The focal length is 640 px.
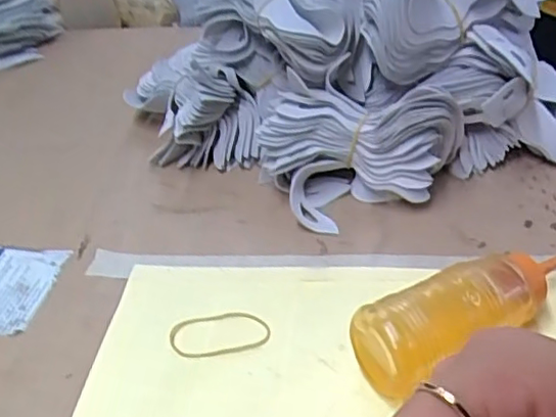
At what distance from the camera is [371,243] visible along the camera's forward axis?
1.426 ft

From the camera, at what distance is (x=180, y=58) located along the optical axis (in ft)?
1.840

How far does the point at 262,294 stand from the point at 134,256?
0.313 feet

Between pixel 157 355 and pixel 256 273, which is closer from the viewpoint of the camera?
pixel 157 355

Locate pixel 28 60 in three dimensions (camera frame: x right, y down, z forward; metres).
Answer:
(-0.262, -0.155, 0.683)

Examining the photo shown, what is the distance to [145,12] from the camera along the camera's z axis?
0.778m

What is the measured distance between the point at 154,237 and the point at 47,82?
27.4cm

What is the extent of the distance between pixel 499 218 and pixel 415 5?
0.519 feet

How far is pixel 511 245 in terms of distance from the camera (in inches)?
16.66

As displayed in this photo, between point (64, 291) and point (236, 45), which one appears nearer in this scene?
point (64, 291)

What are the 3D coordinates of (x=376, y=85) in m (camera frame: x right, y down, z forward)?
(0.077, -0.096, 0.496)

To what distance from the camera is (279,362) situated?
0.366 meters

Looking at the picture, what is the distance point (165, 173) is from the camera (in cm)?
50.9

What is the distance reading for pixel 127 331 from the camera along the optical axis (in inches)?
15.43

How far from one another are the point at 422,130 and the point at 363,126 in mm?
42

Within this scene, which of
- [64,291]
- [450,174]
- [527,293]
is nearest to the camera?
[527,293]

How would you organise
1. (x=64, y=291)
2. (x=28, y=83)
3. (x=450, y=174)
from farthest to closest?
(x=28, y=83), (x=450, y=174), (x=64, y=291)

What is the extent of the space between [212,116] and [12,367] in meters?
0.224

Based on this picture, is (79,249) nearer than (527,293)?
No

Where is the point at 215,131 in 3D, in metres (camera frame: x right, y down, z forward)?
(-0.051, -0.063, 0.520)

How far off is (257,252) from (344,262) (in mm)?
61

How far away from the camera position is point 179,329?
384mm

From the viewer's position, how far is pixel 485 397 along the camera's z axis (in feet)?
0.454
